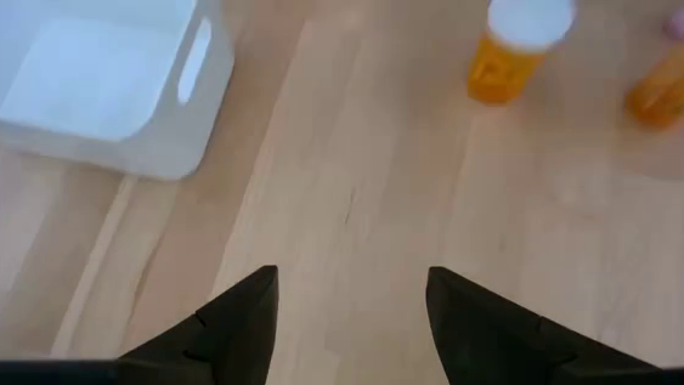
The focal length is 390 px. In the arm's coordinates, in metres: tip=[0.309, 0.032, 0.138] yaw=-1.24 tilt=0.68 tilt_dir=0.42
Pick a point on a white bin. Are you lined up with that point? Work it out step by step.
White bin: pixel (83, 85)
Spot straight below the gripper: (349, 328)
Offset right in the picture ≈ -0.209 m
Offset up in the picture ≈ 0.190 m
Picture right, in the arm's axes = (cos(yaw), sin(yaw)) = (cos(-1.24), sin(-1.24)) = (0.325, -0.946)
Picture up, in the arm's axes = (-sin(yaw), cos(yaw)) = (0.946, 0.325)
Move = offset right × picture right + offset up × picture up = -0.209 × (0.325, -0.946) + 0.190 × (0.946, 0.325) = (0.112, 0.259) m
Goal = tip + move = (0.309, 0.032) + (0.112, 0.259) = (0.421, 0.291) m
Length of the move = √(0.112² + 0.259²) = 0.282 m
Lined up (within 0.02 m)? 0.282 ≥ 0.02, so no
